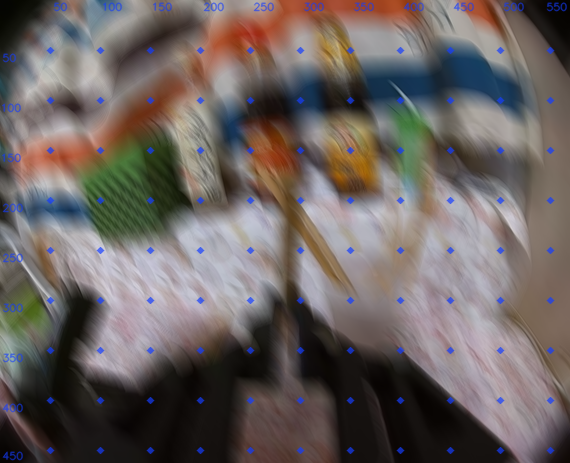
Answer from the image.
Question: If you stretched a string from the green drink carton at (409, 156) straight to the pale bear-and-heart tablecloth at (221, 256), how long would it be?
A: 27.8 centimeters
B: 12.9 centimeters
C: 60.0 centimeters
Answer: A

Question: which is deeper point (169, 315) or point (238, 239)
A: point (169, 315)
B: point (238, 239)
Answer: A

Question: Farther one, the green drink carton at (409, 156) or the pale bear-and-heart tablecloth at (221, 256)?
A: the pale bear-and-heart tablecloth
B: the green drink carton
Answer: A

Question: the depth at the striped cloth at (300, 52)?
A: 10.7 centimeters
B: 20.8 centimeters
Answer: B

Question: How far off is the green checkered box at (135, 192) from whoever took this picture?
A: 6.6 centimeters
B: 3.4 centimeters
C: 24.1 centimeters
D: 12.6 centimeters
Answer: C

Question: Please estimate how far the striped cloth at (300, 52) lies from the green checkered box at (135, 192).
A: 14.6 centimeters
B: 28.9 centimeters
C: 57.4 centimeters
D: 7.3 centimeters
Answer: B

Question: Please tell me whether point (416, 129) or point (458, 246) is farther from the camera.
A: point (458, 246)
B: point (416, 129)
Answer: A

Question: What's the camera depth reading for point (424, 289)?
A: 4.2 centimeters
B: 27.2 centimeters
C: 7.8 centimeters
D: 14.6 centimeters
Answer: B

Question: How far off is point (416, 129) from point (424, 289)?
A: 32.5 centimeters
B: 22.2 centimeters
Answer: B

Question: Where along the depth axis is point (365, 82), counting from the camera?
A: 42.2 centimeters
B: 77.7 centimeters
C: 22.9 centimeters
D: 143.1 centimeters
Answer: C

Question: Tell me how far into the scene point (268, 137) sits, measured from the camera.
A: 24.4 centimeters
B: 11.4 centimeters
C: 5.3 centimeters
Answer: A

